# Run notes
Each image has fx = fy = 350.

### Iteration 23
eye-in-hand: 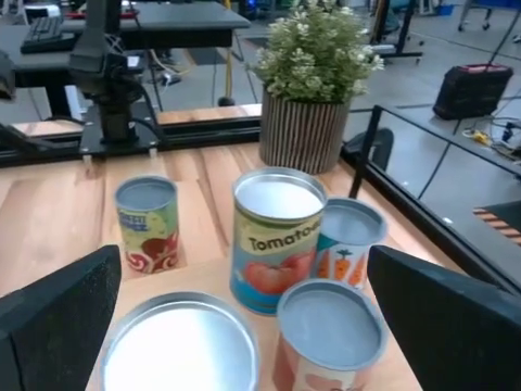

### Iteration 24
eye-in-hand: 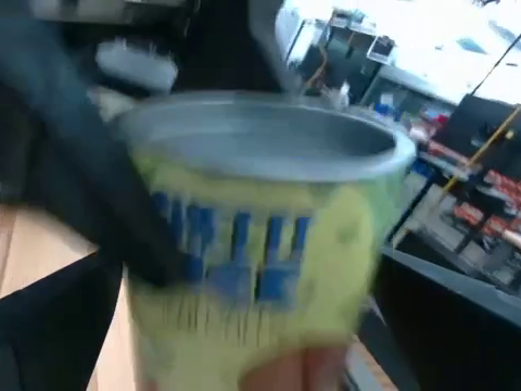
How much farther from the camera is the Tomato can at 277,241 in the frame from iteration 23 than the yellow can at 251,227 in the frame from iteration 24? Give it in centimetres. 17.4
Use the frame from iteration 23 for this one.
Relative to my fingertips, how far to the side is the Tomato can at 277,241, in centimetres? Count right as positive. 3.0
